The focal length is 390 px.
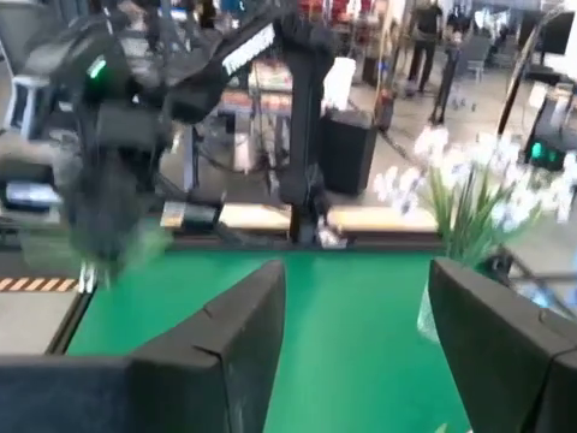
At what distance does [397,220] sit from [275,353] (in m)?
0.855

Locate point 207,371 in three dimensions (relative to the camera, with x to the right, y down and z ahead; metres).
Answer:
(-0.011, 0.021, 0.053)

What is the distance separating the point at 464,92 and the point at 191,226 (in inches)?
173.92

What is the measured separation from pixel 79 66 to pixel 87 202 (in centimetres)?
11.5

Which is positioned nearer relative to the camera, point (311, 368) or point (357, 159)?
point (311, 368)

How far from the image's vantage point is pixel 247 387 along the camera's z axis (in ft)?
0.226

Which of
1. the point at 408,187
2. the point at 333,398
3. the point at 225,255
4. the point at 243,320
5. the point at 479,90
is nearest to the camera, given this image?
the point at 243,320

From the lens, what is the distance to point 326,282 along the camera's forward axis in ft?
2.317

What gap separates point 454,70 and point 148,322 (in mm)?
4294

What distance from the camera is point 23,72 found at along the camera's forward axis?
340 mm

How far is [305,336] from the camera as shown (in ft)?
1.934

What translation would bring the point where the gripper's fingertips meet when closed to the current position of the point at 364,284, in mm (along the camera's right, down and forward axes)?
(123, 107, 596)

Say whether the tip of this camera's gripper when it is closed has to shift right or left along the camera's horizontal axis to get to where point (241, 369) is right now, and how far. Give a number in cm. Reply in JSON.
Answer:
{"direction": "left", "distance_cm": 2.6}

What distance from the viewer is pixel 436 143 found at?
0.425 m

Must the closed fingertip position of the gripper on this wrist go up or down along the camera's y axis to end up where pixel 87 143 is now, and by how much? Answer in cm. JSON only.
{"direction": "up", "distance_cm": 7.9}

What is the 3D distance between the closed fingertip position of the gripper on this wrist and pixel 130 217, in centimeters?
26.5

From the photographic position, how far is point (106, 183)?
32.7 cm

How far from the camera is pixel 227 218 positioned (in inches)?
34.25

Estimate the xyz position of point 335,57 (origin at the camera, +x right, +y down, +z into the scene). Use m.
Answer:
(0.076, -0.252, 0.606)

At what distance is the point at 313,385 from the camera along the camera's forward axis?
1.685ft

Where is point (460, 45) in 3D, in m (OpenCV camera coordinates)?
(1.798, -1.783, 3.883)

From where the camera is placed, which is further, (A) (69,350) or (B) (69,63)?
(A) (69,350)

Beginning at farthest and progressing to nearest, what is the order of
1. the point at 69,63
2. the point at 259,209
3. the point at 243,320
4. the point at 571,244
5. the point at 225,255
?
the point at 571,244 → the point at 259,209 → the point at 225,255 → the point at 69,63 → the point at 243,320

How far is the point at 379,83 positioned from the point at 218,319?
13.605 feet

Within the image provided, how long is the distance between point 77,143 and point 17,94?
57 mm

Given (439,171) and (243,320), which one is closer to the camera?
(243,320)

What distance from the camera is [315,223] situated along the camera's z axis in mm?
775
